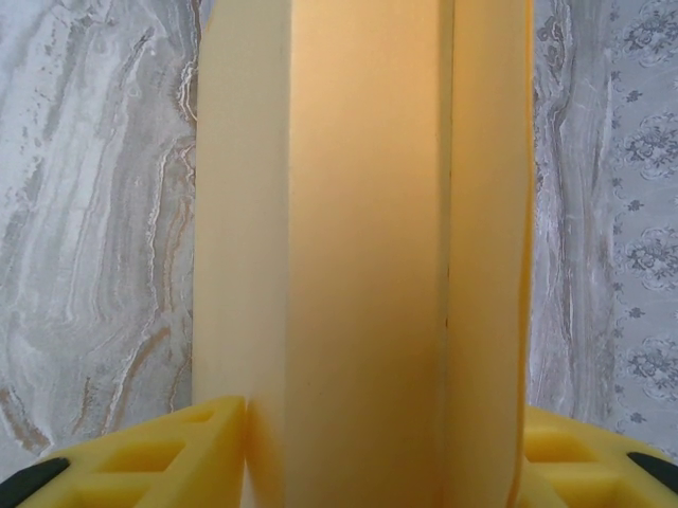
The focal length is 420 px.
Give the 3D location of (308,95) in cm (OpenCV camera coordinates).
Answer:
(-0.6, -2.8, 7.3)

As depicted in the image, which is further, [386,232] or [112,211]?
[112,211]

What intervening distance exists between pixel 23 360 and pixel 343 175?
123mm

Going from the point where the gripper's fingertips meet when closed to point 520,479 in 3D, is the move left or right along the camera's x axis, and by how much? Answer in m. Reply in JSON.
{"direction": "right", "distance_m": 0.024}

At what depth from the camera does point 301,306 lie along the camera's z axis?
7.2 cm

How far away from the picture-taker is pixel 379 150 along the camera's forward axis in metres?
0.074

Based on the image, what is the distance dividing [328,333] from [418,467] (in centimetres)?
3.0

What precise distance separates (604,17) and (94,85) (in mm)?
491

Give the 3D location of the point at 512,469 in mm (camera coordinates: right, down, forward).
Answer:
(25, 31, 58)

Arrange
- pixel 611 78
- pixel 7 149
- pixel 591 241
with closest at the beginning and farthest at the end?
pixel 7 149, pixel 591 241, pixel 611 78

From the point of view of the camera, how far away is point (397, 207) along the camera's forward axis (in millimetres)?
74

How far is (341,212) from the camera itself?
0.073 meters

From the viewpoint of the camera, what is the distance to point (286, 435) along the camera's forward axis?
7.1 cm

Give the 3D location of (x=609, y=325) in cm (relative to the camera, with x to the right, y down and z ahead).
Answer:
(28.6, 7.5, 43.5)

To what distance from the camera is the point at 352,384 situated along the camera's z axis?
73mm

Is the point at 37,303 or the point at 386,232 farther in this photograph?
the point at 37,303

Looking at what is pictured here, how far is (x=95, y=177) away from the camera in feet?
0.459

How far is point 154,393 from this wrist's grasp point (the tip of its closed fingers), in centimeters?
9.3

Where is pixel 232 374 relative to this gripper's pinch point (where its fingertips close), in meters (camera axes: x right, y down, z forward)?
(-0.029, -0.004, 0.013)

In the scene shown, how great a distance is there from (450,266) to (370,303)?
16 millimetres

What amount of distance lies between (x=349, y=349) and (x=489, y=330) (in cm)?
2.4

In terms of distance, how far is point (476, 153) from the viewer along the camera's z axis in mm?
68

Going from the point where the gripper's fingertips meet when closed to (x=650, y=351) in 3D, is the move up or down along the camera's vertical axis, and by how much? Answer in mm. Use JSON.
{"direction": "down", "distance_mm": 68}

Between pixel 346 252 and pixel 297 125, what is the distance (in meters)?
0.024

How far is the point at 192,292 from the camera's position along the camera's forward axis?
16.0 cm

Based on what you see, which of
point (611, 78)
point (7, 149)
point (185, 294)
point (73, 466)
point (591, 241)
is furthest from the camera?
point (611, 78)

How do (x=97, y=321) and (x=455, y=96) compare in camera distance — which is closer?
(x=455, y=96)
